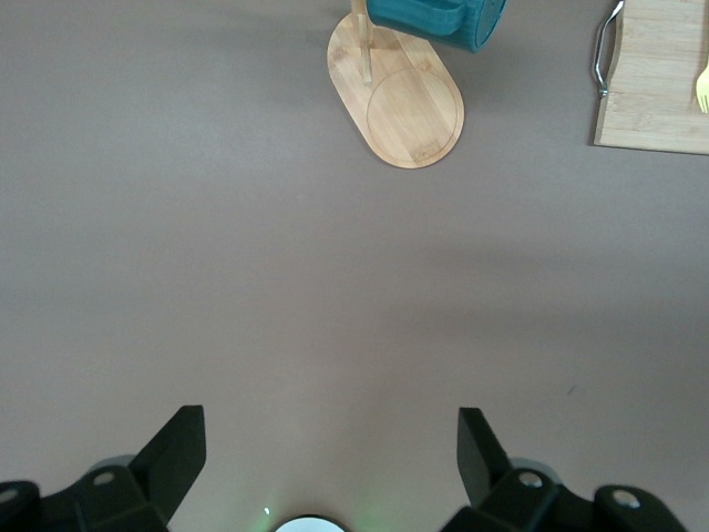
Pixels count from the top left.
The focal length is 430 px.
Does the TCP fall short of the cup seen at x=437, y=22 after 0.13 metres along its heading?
Yes
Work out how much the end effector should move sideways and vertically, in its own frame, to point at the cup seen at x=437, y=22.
6.8 centimetres right; 23.2 centimetres up
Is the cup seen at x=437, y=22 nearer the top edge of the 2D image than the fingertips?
Yes
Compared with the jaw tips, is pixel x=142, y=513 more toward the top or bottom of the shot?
Bottom
